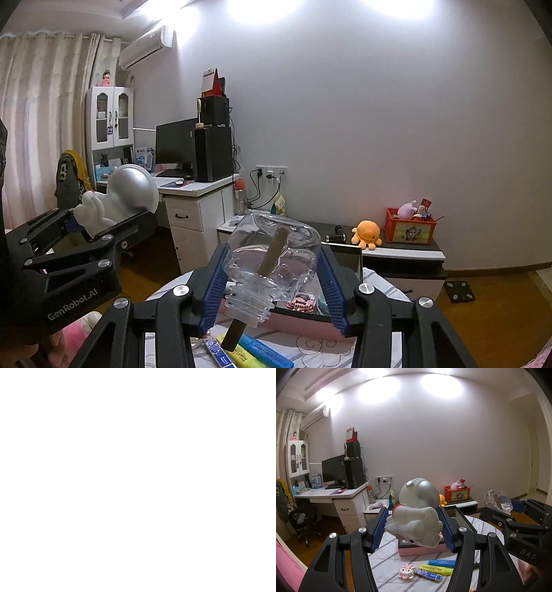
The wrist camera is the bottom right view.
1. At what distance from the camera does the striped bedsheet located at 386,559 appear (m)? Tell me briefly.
0.28 m, roughly.
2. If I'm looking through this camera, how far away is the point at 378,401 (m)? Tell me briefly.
Roughly 1.23 m.
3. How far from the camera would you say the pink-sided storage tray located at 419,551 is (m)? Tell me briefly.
I'd estimate 0.30 m.
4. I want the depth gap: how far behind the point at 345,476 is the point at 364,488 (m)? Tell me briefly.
I'd say 0.17 m.
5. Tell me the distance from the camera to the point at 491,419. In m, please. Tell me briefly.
Approximately 1.26 m.
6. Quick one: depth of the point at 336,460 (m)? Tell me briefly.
1.26 m from the camera.
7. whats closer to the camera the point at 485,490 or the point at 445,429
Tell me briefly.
The point at 445,429, I think.
